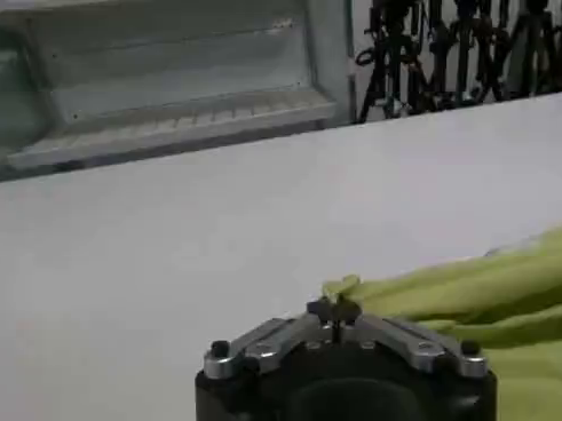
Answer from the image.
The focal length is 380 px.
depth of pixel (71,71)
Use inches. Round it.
Pixel (71,71) has a depth from the camera of 52 inches.
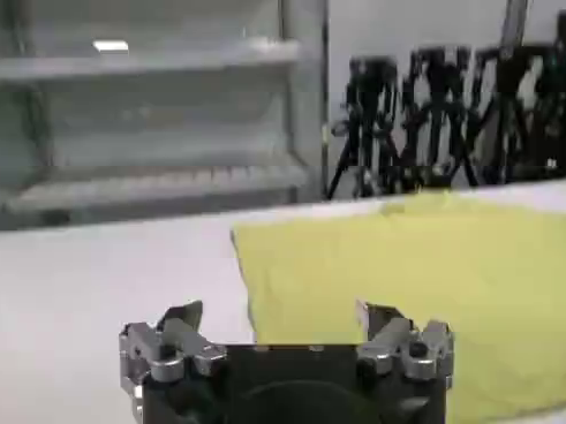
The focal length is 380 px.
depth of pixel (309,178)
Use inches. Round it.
Pixel (309,178) has a depth from the camera of 46 inches.
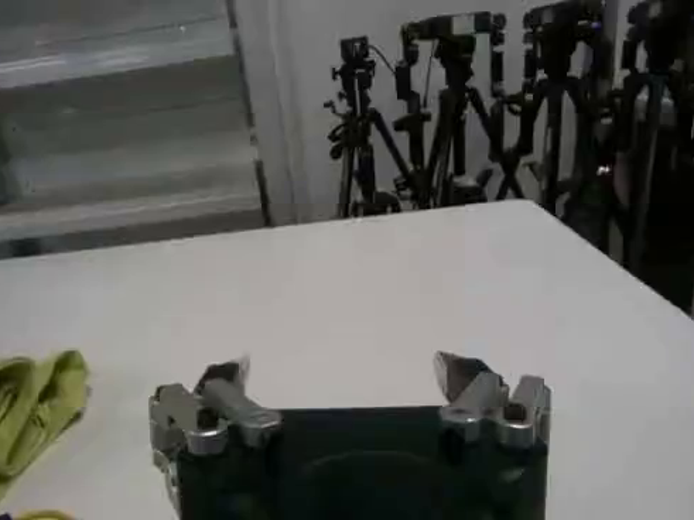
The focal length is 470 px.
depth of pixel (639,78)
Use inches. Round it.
Pixel (639,78) has a depth from the camera of 50 inches.
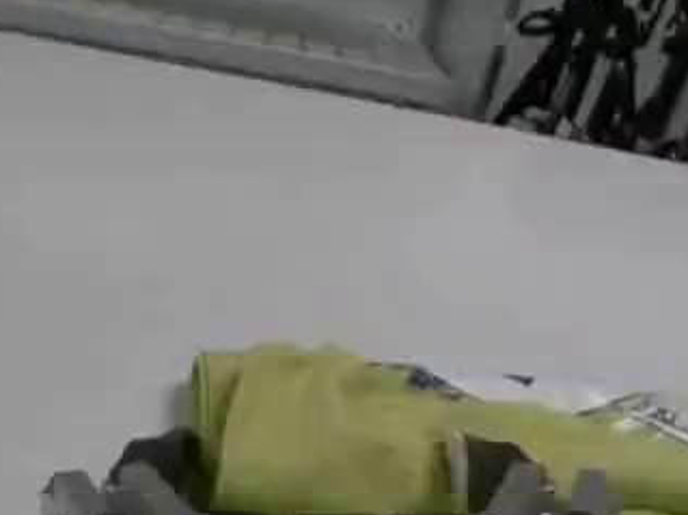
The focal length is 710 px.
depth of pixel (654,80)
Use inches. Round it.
Pixel (654,80) has a depth from the camera of 53 inches.
